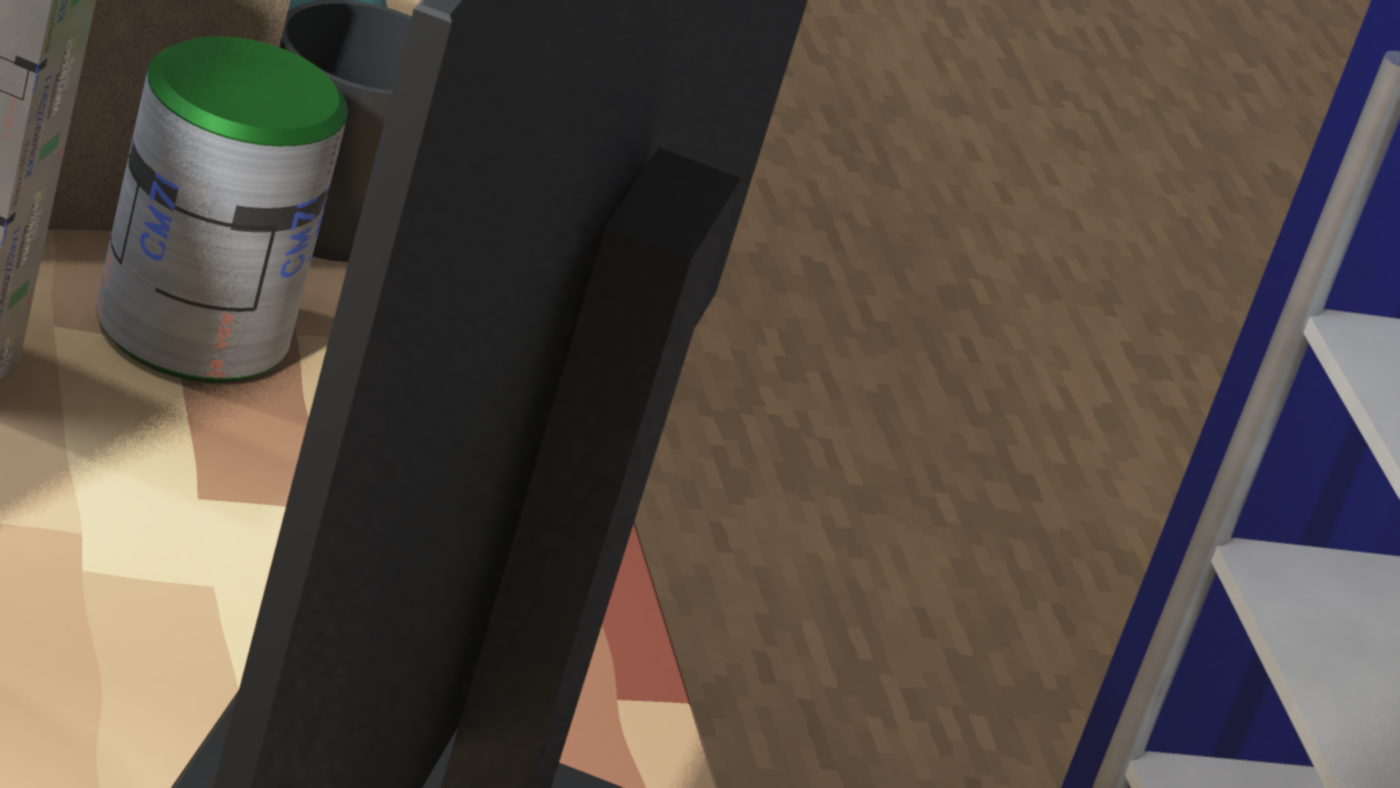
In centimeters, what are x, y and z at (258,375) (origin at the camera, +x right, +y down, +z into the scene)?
(-16.5, -0.7, 151.1)

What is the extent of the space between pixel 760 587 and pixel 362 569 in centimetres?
232.1

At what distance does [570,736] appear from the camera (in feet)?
4.50

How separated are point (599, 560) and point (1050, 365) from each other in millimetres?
2550

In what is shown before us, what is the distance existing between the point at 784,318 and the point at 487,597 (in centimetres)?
247.0

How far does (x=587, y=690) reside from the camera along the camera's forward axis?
4.585 ft

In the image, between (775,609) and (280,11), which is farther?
(775,609)

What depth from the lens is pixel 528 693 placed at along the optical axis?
1.17 metres

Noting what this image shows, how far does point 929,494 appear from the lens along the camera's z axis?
11.225 feet

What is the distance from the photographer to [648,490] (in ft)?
10.86

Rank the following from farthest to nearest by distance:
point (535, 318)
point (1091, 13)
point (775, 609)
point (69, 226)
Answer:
point (1091, 13), point (775, 609), point (69, 226), point (535, 318)

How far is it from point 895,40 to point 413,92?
3391 millimetres

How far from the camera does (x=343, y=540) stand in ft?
2.88

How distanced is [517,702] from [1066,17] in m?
3.22

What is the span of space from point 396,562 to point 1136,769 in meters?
1.62

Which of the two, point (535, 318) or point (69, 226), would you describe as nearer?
point (535, 318)

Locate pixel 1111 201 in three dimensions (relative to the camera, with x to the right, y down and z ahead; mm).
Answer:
(406, -190, 3979)

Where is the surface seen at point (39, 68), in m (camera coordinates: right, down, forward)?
(-0.225, -0.111, 1.372)

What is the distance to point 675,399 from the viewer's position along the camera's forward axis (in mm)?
3442

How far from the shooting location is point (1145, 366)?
371.3 cm

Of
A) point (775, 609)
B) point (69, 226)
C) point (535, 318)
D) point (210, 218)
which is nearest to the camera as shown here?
point (535, 318)

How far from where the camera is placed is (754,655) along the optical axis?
314.9cm

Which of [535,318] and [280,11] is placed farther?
[280,11]
